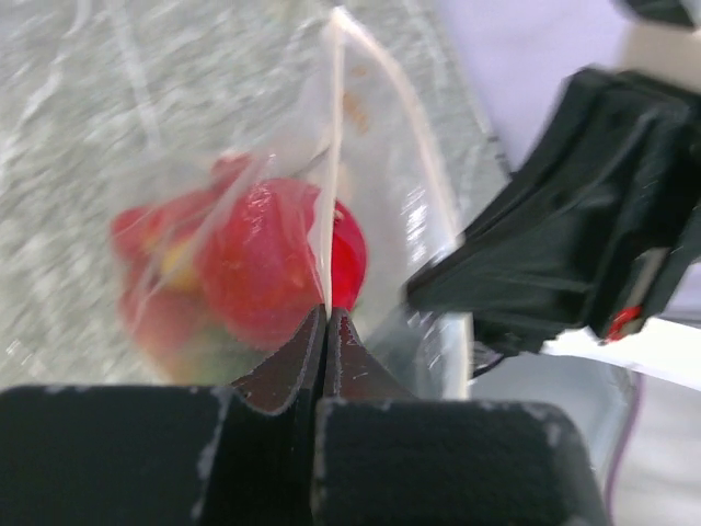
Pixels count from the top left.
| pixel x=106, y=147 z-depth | 0.34 m |
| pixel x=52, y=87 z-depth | 0.32 m |
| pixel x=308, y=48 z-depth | 0.46 m |
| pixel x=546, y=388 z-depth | 0.70 m |
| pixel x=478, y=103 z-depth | 0.63 m |
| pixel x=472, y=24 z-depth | 0.60 m |
